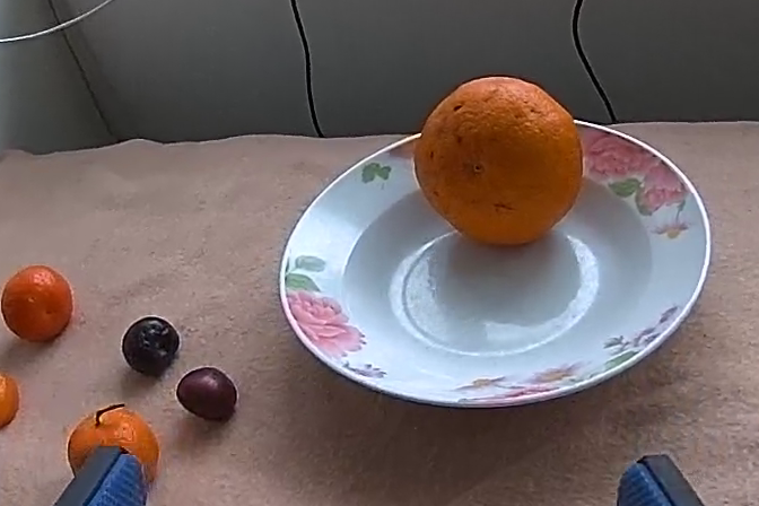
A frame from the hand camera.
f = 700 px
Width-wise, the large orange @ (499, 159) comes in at 70 mm.
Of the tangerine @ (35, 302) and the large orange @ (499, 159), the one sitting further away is the tangerine.
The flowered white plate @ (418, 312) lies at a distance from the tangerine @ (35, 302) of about 201 mm.
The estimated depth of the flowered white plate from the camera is 294 mm.
